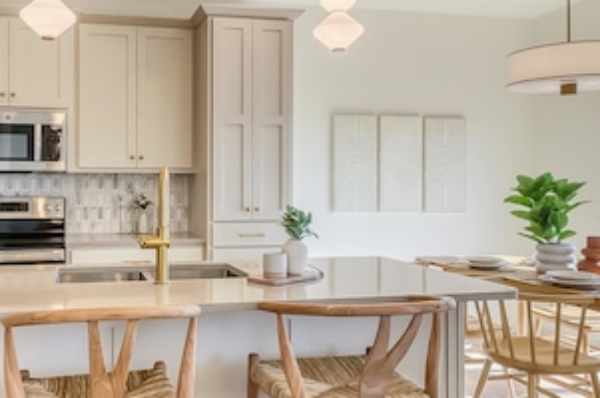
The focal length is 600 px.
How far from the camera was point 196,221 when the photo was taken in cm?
419

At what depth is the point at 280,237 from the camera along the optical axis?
4.07 meters

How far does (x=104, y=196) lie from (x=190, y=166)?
0.66 metres

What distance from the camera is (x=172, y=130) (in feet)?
13.4

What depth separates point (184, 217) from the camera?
4340 mm

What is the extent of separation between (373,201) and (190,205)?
1436mm

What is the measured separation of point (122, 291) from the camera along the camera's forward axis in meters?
1.90

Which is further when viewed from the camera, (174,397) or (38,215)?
(38,215)

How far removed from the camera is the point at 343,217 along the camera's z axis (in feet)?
15.7

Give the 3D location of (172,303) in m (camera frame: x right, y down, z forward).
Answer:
(-0.37, 0.30, 1.72)

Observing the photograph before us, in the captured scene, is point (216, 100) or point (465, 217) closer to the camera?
point (216, 100)

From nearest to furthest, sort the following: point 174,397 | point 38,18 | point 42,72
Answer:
point 174,397, point 38,18, point 42,72

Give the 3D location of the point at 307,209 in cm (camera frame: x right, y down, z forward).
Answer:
(4, 8, 470)

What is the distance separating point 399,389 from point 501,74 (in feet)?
13.0

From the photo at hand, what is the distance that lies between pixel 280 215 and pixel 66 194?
150 centimetres

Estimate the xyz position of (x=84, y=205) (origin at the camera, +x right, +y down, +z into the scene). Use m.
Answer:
(-1.53, 0.05, 4.12)

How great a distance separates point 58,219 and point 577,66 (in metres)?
3.15

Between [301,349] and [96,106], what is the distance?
2.48m

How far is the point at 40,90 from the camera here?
3.73 meters

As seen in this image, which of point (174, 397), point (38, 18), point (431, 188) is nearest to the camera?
point (174, 397)

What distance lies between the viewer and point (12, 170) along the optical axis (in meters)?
3.70

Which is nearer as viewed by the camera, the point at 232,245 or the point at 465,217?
the point at 232,245

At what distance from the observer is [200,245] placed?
391 centimetres
